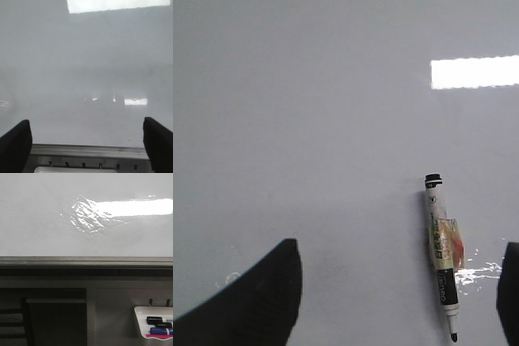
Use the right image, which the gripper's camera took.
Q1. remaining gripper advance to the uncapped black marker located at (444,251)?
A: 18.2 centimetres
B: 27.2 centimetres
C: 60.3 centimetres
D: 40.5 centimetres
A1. A: 18.2 centimetres

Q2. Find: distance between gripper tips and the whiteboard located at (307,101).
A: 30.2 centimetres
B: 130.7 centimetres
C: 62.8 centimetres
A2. A: 30.2 centimetres

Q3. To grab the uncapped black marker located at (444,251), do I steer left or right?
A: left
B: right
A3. B: right

